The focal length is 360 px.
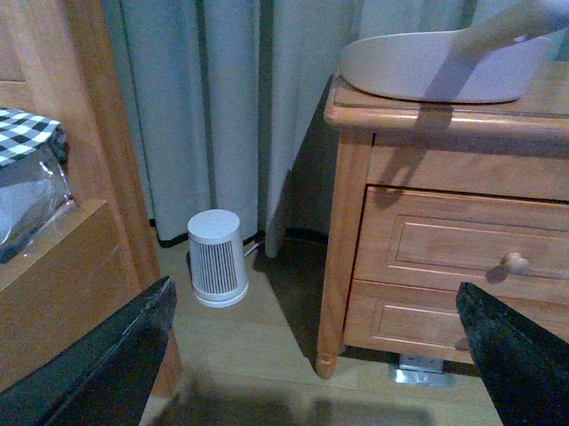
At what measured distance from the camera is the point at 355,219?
43.8cm

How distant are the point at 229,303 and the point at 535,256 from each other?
0.60 metres

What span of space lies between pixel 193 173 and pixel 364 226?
0.56 m

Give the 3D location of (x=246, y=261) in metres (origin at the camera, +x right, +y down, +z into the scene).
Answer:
(-0.099, 0.114, 0.938)

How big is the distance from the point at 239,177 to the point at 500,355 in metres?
0.77

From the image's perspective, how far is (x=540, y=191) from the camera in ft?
1.25

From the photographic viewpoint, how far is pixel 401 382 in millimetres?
641

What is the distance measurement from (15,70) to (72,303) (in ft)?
0.77

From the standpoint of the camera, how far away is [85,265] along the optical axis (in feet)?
1.23

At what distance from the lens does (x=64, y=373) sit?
0.217 feet

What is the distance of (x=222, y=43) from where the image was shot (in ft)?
2.24

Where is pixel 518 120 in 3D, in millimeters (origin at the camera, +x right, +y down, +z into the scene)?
(225, -94, 337)

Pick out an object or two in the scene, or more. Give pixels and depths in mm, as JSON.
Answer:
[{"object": "small white ribbed appliance", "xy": [218, 257], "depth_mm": 765}, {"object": "dustpan", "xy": [436, 67], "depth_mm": 348}, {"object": "black-and-white checked pillow", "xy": [28, 132], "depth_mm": 332}]

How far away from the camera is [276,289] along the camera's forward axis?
84.4 centimetres

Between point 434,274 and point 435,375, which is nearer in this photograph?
point 434,274

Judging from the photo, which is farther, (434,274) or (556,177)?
(434,274)

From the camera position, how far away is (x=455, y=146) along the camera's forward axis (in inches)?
14.53

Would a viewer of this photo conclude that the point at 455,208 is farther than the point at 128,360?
Yes
